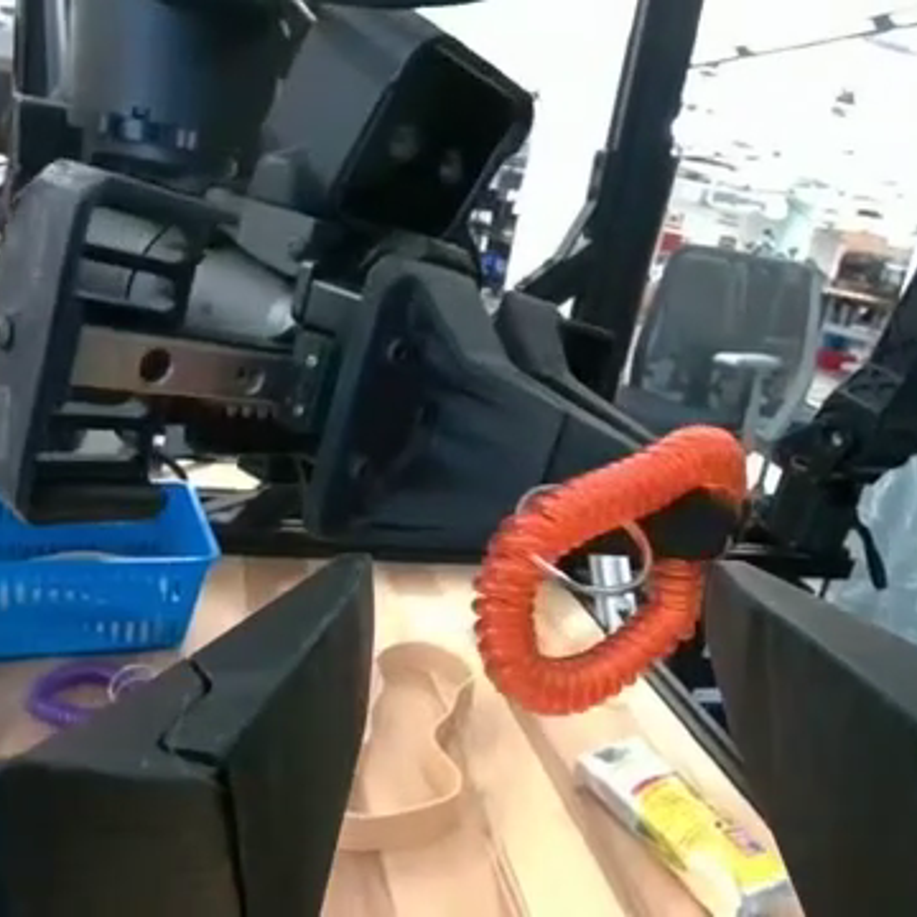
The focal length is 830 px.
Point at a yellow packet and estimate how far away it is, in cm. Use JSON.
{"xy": [711, 852], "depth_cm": 32.5}
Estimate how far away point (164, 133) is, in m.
0.212
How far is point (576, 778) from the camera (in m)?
0.390
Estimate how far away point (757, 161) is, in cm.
348.7
